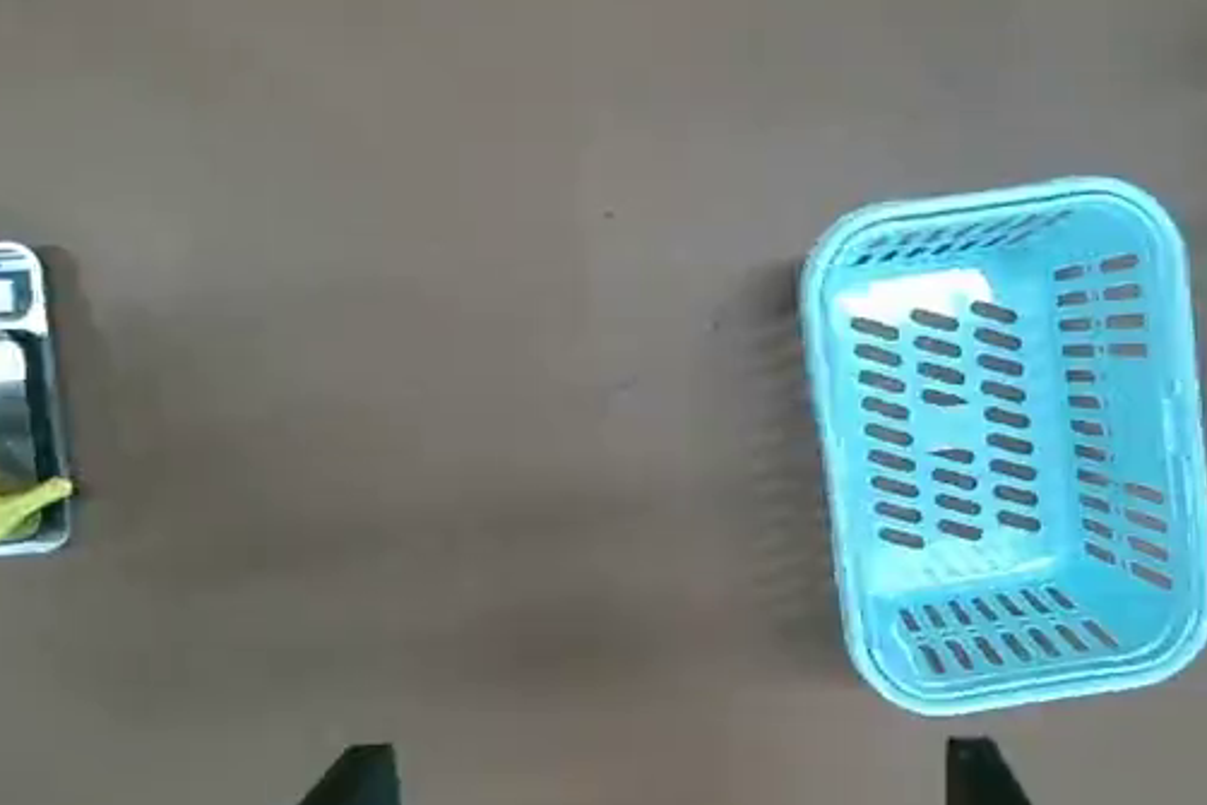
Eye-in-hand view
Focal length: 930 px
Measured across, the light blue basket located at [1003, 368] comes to 20cm.
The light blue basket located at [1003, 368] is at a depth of 63cm.
